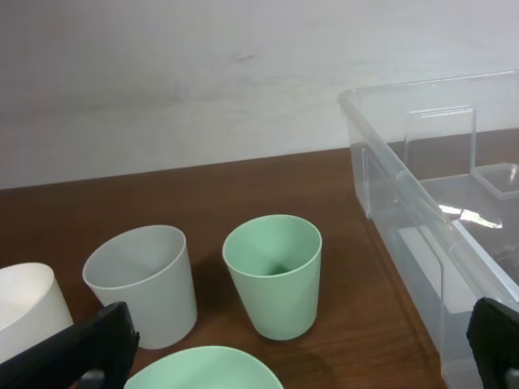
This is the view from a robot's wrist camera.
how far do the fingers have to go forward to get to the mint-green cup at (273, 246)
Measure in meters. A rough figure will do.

0.19 m

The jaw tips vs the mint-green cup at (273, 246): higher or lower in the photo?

lower

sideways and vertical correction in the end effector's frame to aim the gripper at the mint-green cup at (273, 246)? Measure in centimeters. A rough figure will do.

left by 3 cm and down by 11 cm

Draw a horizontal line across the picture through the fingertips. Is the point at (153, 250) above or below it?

above

